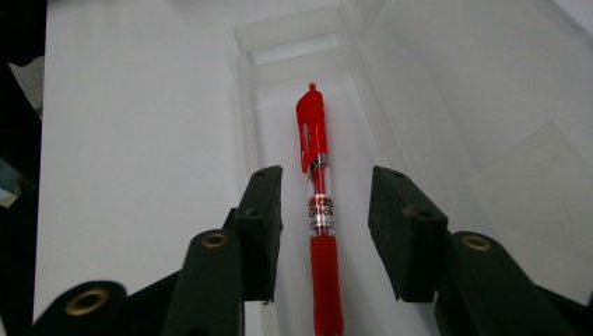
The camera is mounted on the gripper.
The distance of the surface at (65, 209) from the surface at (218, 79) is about 0.121 m.
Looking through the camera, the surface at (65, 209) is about 0.172 m away.
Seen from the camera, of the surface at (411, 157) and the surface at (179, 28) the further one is the surface at (179, 28).
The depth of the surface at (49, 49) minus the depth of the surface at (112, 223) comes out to 0.091 m.
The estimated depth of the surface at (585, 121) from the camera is 0.157 m.
